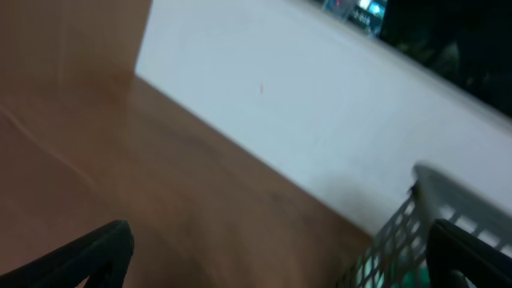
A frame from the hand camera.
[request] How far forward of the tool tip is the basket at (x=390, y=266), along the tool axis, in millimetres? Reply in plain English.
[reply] The gripper's remaining advance to be level with the basket at (x=390, y=266) is 137 millimetres.
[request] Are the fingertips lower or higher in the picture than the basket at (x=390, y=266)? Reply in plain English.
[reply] In the picture, the fingertips appear higher than the basket at (x=390, y=266).
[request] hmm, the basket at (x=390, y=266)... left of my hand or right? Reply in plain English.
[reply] Measured against the claw, the basket at (x=390, y=266) lies right.
